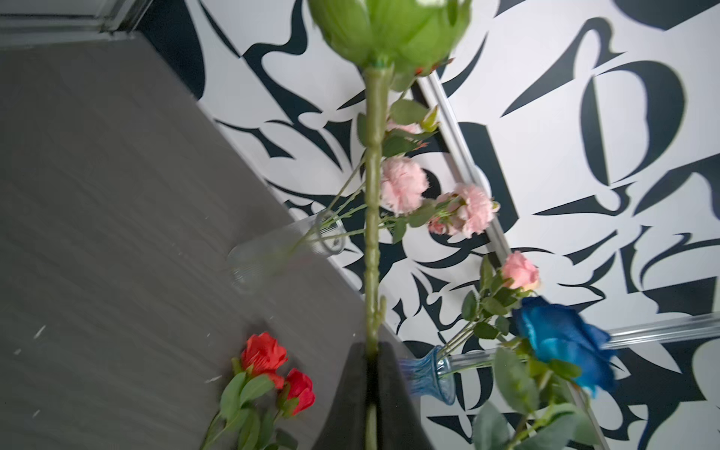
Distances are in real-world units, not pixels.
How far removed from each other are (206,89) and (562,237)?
83.8 centimetres

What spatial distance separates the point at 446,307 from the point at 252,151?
0.687 meters

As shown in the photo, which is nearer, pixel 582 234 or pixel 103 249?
pixel 103 249

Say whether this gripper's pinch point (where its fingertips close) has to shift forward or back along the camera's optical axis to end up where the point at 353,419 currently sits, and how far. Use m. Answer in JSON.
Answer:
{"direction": "back", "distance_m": 0.034}

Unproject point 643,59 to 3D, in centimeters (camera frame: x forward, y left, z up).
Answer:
(38.9, -42.5, 22.6)

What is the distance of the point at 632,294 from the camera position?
0.648 meters

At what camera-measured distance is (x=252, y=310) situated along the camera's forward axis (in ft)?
1.475

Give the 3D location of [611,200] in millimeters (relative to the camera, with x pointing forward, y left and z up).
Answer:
(519, -499, 29)

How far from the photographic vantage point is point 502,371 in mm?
209

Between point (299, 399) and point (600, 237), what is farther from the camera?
point (600, 237)

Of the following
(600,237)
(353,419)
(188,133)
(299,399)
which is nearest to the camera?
(353,419)

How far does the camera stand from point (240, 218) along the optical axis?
1.610 ft

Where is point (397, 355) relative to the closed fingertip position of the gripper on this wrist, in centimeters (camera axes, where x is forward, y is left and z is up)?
(72.9, -9.3, -37.7)

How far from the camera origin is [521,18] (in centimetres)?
38.5

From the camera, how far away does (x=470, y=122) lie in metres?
0.479

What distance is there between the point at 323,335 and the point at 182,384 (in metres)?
0.287

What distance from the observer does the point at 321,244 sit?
1.267ft

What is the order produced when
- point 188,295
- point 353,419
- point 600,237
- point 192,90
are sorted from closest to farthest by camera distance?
point 353,419 < point 188,295 < point 192,90 < point 600,237

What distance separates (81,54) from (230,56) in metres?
0.200

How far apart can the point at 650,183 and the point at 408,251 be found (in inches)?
19.82

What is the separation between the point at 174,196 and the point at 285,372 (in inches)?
13.49

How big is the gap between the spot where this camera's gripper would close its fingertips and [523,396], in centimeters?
17.3

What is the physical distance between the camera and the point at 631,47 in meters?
0.383

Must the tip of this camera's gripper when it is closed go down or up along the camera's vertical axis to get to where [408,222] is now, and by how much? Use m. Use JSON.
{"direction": "up", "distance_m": 0.041}

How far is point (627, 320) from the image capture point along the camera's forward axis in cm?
70.4

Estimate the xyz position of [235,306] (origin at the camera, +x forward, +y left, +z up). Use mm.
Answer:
(424, 226, -144)

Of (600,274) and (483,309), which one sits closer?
(483,309)
